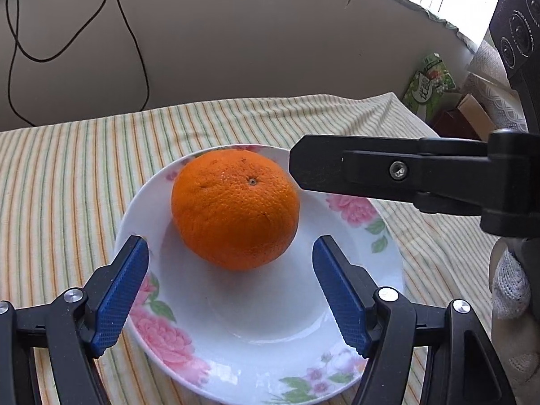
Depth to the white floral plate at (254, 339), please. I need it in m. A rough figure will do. ~0.13 m
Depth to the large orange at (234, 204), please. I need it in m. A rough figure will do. ~0.13 m
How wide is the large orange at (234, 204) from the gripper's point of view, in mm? ~69 mm
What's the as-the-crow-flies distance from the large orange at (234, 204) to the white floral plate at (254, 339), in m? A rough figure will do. ~0.08 m
